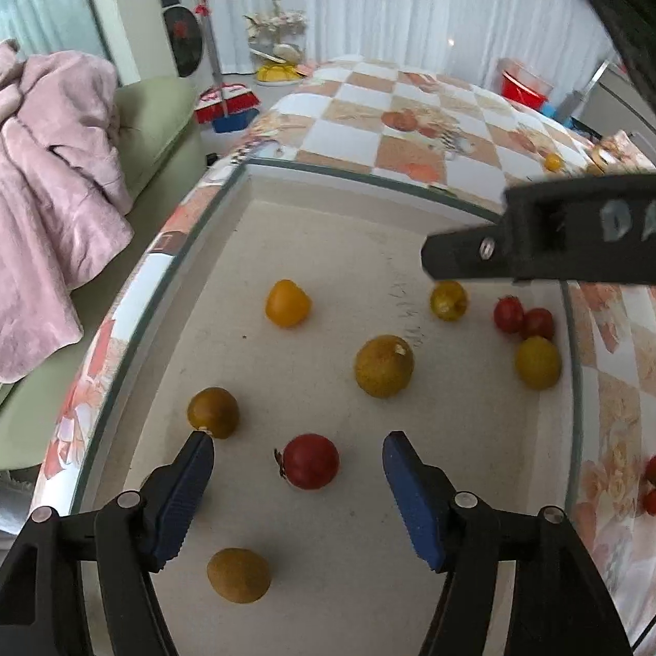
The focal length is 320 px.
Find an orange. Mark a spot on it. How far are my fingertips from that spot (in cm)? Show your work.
Where the fingertips would meet: at (296, 436), depth ~ 13.1 cm
Orange: at (287, 304), depth ~ 14.9 cm
Forward = object depth - fingertip depth = 14.9 - 13.1 = 1.8 cm
Right of the fingertips ~ -0.4 cm
Down from the fingertips ~ -5.8 cm
Total distance = sqrt(forward**2 + right**2 + down**2) = sqrt(1.8**2 + (-0.4)**2 + (-5.8)**2) = 6.1 cm
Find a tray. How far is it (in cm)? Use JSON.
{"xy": [350, 598], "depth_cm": 11.0}
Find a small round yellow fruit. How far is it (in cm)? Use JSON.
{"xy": [537, 355], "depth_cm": 13.0}
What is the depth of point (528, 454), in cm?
13.0
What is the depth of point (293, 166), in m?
0.17
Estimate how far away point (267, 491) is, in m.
0.13
